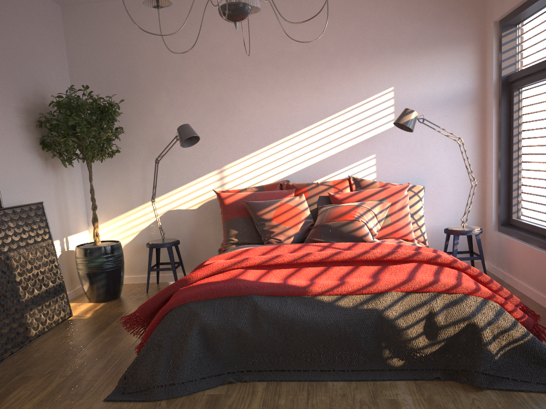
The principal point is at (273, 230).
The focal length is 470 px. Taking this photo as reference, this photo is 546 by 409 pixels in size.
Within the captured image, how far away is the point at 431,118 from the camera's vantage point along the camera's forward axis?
15.3ft

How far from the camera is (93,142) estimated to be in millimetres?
4182

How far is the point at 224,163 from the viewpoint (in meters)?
4.89

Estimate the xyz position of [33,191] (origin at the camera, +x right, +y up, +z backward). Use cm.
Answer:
(-210, 34, -415)

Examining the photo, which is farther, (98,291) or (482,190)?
(482,190)

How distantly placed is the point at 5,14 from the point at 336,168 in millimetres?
3205

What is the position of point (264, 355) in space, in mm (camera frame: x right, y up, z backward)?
(-50, -715, -2697)

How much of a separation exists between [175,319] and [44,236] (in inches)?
73.1

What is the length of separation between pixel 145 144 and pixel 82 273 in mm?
1473

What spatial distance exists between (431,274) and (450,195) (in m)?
2.23

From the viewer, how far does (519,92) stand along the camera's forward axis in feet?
13.9

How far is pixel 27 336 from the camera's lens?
3504 mm

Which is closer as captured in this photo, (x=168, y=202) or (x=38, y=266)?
(x=38, y=266)

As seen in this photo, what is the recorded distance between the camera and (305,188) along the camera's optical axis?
4546mm

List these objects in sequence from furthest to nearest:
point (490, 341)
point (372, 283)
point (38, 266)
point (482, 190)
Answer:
point (482, 190)
point (38, 266)
point (372, 283)
point (490, 341)

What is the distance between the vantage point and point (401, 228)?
4017 mm

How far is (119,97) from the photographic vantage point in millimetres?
4873

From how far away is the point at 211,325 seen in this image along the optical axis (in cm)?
267

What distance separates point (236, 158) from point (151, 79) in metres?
1.18

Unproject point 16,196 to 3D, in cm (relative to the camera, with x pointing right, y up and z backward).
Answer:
(-212, 28, -391)

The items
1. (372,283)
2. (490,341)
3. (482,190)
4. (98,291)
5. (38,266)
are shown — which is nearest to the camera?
(490,341)

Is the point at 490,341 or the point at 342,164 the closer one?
the point at 490,341

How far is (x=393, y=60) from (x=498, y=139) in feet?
4.12
